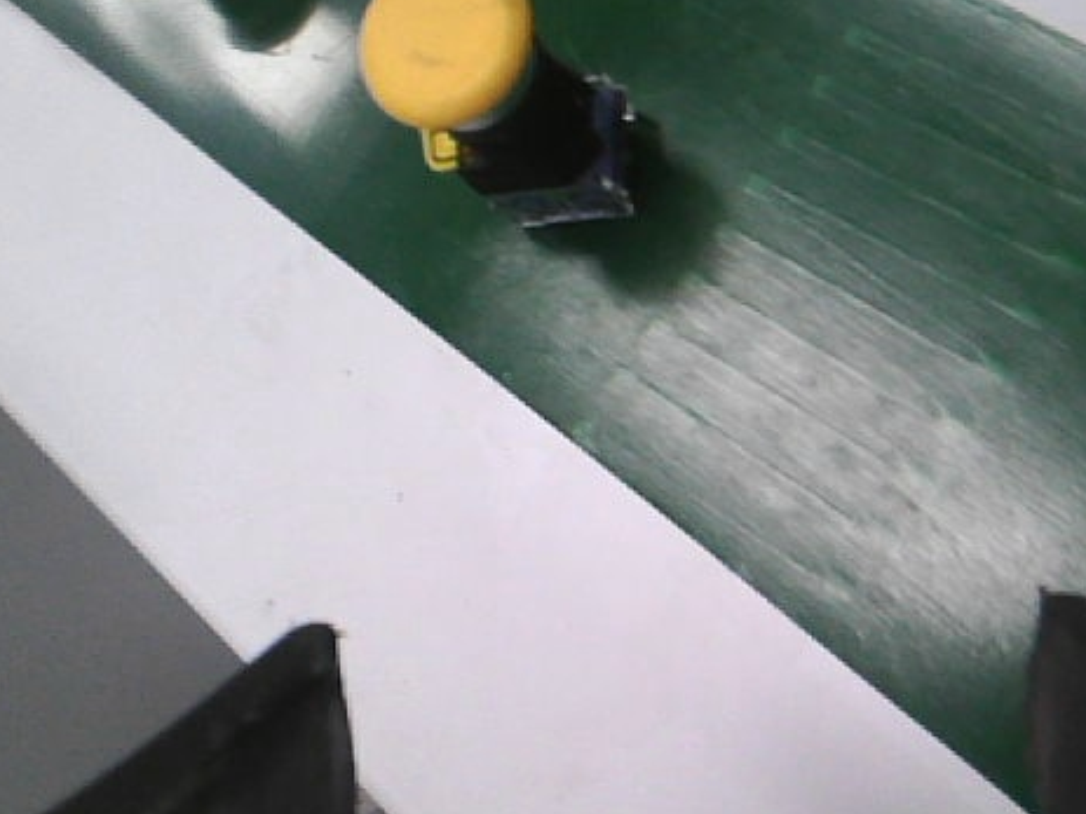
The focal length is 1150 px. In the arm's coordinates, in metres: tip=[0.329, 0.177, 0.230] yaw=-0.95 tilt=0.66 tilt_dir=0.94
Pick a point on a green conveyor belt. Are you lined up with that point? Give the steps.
Green conveyor belt: pixel (962, 322)
Spot straight below the gripper: (865, 692)
Error right in the image ≈ 0.027 m
Error up in the image ≈ 0.081 m
Image right, in the arm's axes = (cos(yaw), sin(yaw)) = (cos(-0.95), sin(-0.95)) = (0.582, -0.813)
Image up, in the arm's axes = (-sin(yaw), cos(yaw)) = (0.813, 0.582)
Move = error right × image right + error up × image up = 0.027 × (0.582, -0.813) + 0.081 × (0.813, 0.582) = (0.082, 0.025) m
Target = tip + move = (0.329, 0.177) + (0.082, 0.025) = (0.411, 0.202) m
Length of the move = √(0.082² + 0.025²) = 0.086 m
Lined up (within 0.02 m)? 0.086 ≥ 0.02, so no
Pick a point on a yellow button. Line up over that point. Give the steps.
Yellow button: pixel (446, 24)
Spot straight below the gripper: (865, 692)
Error right in the image ≈ -0.062 m
Error up in the image ≈ 0.123 m
Image right, in the arm's axes = (cos(yaw), sin(yaw)) = (cos(-0.95), sin(-0.95)) = (0.582, -0.813)
Image up, in the arm's axes = (-sin(yaw), cos(yaw)) = (0.813, 0.582)
Move = error right × image right + error up × image up = -0.062 × (0.582, -0.813) + 0.123 × (0.813, 0.582) = (0.064, 0.122) m
Target = tip + move = (0.329, 0.177) + (0.064, 0.122) = (0.393, 0.299) m
Length of the move = √(0.064² + 0.122²) = 0.138 m
Already lined up (within 0.02 m)? 0.138 ≥ 0.02, so no
